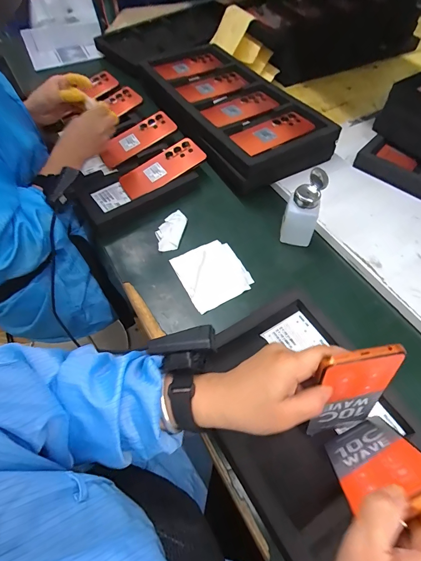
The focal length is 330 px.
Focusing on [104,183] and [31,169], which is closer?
[31,169]

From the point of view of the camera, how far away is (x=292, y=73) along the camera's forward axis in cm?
74.8

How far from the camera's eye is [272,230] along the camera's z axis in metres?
0.576

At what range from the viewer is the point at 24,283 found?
0.596 meters

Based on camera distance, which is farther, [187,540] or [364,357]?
[187,540]

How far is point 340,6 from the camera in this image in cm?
68.0

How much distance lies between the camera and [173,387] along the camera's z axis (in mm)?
320

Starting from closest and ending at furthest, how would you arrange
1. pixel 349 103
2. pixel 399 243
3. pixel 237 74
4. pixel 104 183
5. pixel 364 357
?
pixel 364 357 < pixel 399 243 < pixel 104 183 < pixel 237 74 < pixel 349 103

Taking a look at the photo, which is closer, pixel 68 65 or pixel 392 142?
pixel 392 142

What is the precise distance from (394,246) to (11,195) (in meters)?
0.576

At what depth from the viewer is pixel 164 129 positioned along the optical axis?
2.062ft

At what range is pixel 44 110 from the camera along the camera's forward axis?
53.1 centimetres

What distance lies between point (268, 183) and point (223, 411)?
43.9cm

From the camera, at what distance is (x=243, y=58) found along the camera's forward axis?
0.722 meters

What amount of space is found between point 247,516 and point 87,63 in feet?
2.793

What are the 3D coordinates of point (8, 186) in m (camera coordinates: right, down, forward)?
(-0.262, -0.122, 0.421)

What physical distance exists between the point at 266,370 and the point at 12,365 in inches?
9.03

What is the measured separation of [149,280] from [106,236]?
0.114m

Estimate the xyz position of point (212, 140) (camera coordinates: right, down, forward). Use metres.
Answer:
(0.005, -0.254, 0.589)

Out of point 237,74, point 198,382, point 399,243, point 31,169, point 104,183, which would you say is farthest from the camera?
point 237,74

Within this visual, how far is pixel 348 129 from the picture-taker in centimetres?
68.3

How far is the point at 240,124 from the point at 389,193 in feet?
1.005

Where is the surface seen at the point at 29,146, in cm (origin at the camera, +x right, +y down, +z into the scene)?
(-26.0, -19.2, 46.8)
